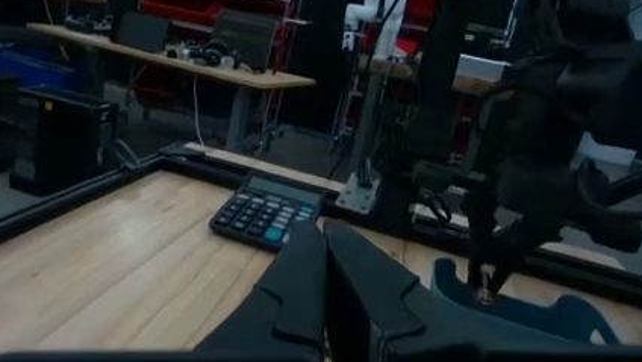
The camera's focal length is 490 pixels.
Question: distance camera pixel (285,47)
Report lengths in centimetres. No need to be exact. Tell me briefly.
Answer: Pixel (285,47) lies at roughly 341 cm from the camera.

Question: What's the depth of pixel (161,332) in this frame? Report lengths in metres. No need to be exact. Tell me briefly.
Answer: Relative to the camera, pixel (161,332) sits at a depth of 0.40 m.

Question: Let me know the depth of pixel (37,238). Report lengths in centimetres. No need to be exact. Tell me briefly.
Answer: The camera is separated from pixel (37,238) by 49 cm.

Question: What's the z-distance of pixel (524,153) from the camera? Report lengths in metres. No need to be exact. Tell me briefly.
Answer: Pixel (524,153) lies at roughly 0.43 m from the camera.

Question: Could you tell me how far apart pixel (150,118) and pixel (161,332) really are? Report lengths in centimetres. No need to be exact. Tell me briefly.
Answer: Going straight from pixel (150,118) to pixel (161,332) covers 347 cm.

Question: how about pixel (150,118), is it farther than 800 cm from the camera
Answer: no

